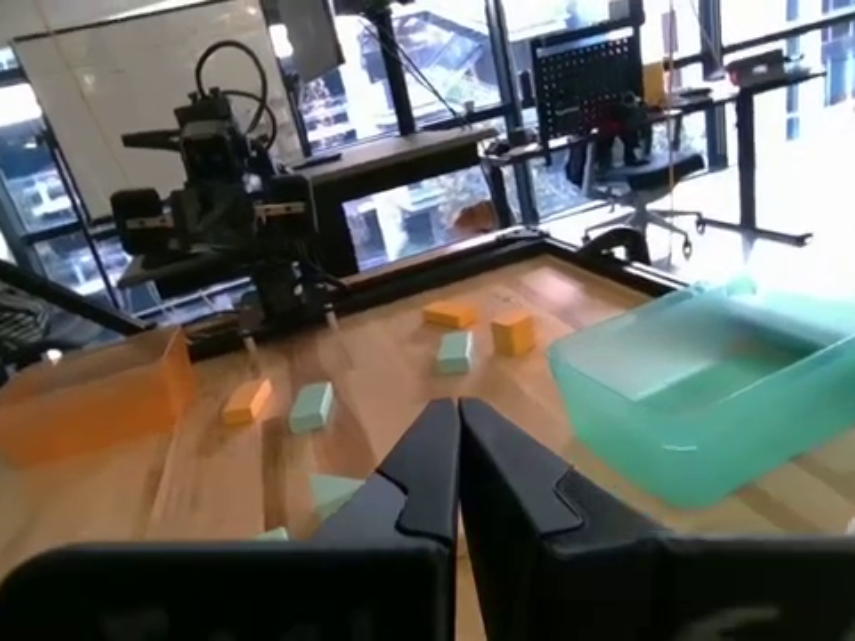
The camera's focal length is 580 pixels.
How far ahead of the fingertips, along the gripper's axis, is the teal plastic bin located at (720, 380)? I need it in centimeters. 28.6 centimeters
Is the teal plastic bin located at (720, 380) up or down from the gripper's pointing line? down
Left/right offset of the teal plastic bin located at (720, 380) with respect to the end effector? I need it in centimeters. 22.1 centimeters to the right
